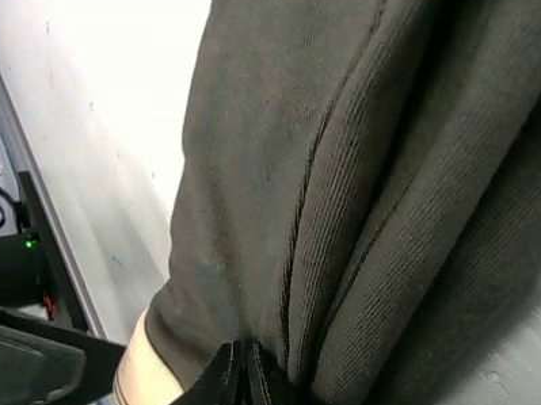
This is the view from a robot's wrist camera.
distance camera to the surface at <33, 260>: 414 mm.
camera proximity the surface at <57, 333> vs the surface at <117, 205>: The surface at <57, 333>.
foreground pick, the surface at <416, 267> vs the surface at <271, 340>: The surface at <416, 267>.
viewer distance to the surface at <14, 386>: 162 mm.
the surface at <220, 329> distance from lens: 144 mm.
